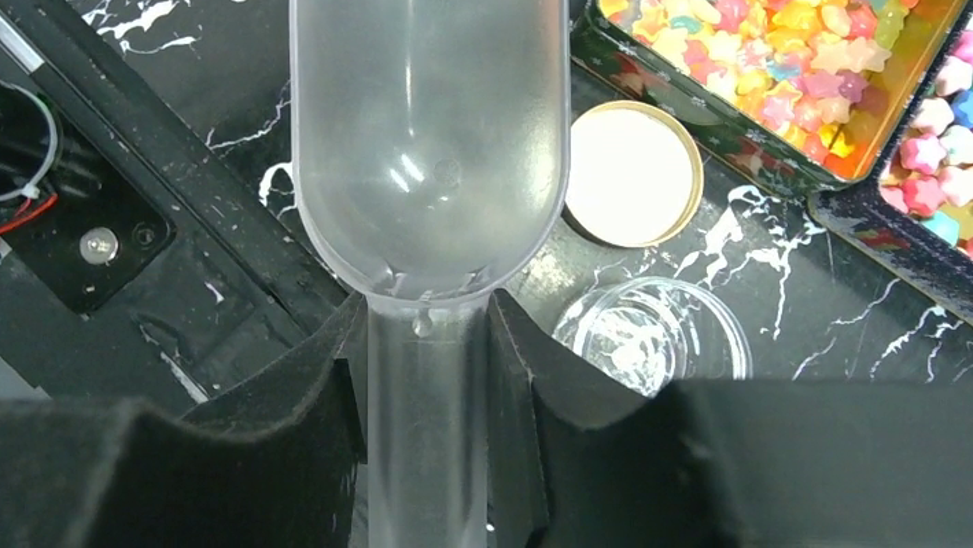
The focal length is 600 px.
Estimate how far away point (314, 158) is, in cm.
12.2
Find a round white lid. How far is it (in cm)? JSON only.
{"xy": [631, 173], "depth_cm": 34.9}
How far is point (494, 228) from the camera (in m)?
0.117
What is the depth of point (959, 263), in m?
0.306
